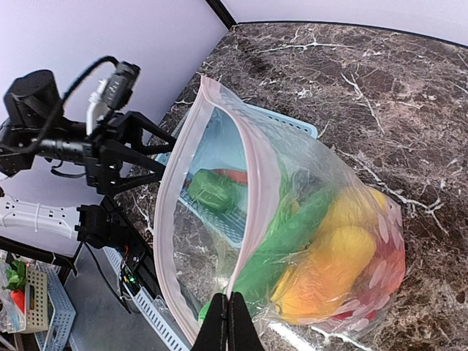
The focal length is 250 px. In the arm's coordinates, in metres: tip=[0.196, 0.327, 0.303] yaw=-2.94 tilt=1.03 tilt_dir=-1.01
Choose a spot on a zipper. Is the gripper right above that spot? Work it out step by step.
Zipper: pixel (173, 197)
Spot straight below the gripper: (331, 293)
Error right in the picture ≈ -0.058 m
Error up in the picture ≈ 0.069 m
Picture right, in the arm's axes = (cos(yaw), sin(yaw)) = (cos(-2.94), sin(-2.94)) = (-0.980, -0.200)
Picture up, in the arm's axes = (-sin(yaw), cos(yaw)) = (0.200, -0.980)
Move = error right × picture right + error up × picture up = -0.058 × (-0.980, -0.200) + 0.069 × (0.200, -0.980) = (0.071, -0.056) m
New position = tip + move = (0.196, 0.327) + (0.071, -0.056) = (0.267, 0.271) m
Length of the move = √(0.071² + (-0.056)²) = 0.090 m
Lined up (within 0.02 m)? 0.090 ≥ 0.02, so no
